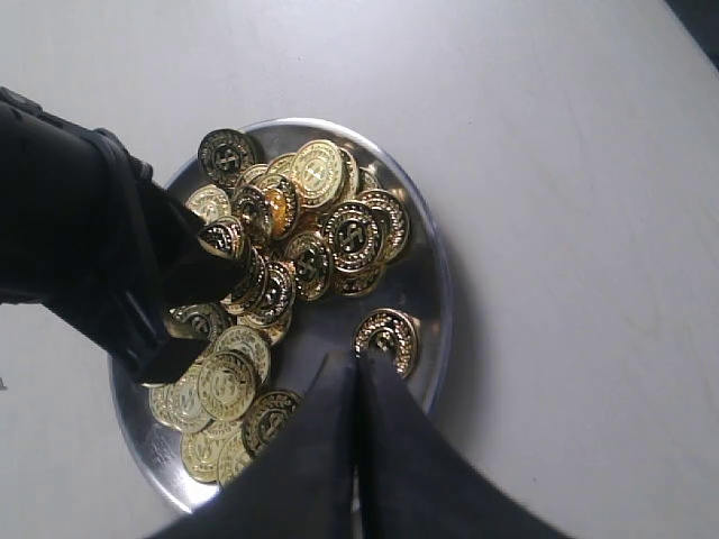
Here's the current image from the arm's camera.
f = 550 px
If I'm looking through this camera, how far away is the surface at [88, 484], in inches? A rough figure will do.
13 in

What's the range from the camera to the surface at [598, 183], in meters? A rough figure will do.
0.23 m

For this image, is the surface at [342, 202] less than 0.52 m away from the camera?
yes

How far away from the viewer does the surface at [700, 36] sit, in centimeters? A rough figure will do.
22 cm

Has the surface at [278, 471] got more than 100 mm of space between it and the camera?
no

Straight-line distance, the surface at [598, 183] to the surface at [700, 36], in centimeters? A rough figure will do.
7 cm

